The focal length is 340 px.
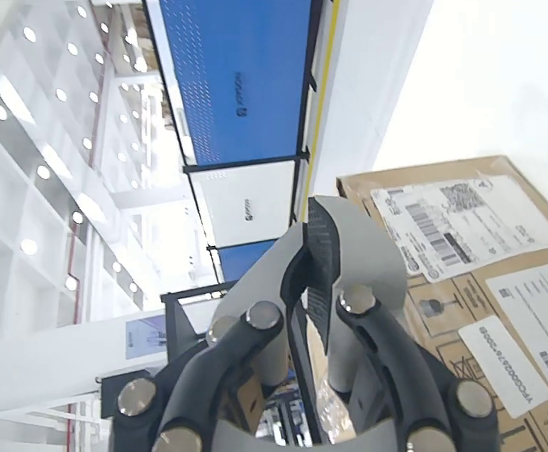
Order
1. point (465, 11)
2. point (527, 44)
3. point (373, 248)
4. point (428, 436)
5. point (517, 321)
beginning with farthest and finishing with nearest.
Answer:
point (465, 11) > point (527, 44) > point (517, 321) > point (373, 248) > point (428, 436)

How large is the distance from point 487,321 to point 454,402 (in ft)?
0.478

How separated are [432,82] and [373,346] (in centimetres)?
38.7

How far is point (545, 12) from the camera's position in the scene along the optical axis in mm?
211

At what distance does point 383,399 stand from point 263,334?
0.093 ft

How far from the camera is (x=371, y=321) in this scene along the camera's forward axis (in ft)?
0.250

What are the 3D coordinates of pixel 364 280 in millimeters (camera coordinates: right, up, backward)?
(23, -15, -88)

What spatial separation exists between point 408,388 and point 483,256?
17.6 centimetres

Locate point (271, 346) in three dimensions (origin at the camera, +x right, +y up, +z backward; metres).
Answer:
(0.000, -0.027, -0.079)

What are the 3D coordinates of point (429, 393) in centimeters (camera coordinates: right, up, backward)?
(2.9, -3.2, -6.2)

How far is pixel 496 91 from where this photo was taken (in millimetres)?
276

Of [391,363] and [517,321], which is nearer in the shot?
[391,363]

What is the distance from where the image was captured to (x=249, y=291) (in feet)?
0.313

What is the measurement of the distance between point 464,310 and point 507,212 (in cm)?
9.2

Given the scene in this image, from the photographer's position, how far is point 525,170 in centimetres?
26.2

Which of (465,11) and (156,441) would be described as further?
(465,11)

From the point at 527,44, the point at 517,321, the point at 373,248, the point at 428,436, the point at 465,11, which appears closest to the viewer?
the point at 428,436

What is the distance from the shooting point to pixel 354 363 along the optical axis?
3.21 inches

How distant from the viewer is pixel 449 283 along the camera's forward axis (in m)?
0.194

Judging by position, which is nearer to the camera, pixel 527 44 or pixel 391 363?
pixel 391 363

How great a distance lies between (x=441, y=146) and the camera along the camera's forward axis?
0.375 m

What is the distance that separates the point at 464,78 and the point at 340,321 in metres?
0.337

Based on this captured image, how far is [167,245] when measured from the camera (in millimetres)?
5837
